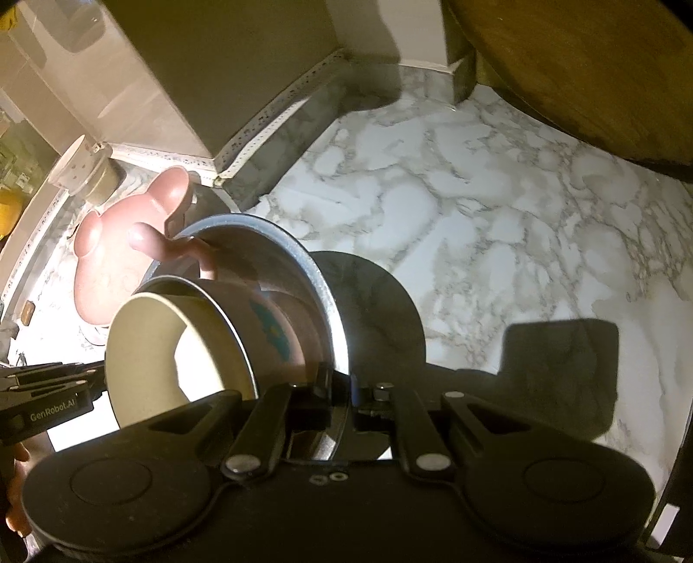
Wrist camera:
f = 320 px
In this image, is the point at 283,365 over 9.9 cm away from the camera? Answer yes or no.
yes
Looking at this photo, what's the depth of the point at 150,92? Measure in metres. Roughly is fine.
Looks like 0.21 m.
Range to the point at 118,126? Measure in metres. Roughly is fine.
Roughly 0.34 m.
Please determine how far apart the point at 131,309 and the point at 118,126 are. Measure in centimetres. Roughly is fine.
38 cm or so.
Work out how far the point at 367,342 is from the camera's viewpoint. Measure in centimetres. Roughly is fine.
I'd estimate 24 cm.
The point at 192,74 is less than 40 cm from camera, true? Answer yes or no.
yes
